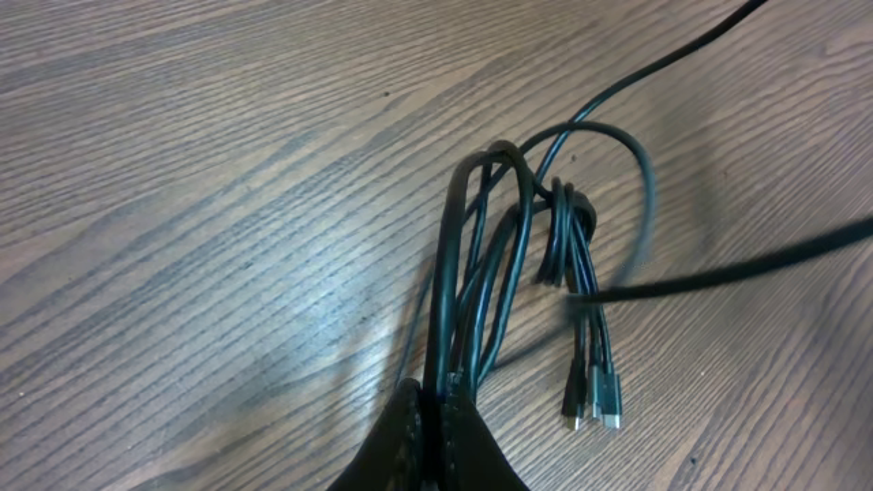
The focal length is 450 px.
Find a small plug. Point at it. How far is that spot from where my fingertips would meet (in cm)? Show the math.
Where the fingertips would meet: at (433, 403), depth ≈ 9.5 cm
Small plug: at (574, 389), depth ≈ 26.5 cm
Forward = object depth − fingertip depth = 26.5 − 9.5 = 17.0 cm
Right of the fingertips ≈ 8.3 cm
Down from the fingertips ≈ 5.2 cm
Straight-line distance = √(forward² + right² + down²) = √(17.0² + 8.3² + 5.2²) = 19.6 cm
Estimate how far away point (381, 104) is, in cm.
28.8
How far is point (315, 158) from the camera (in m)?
0.265
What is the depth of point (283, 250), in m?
0.244
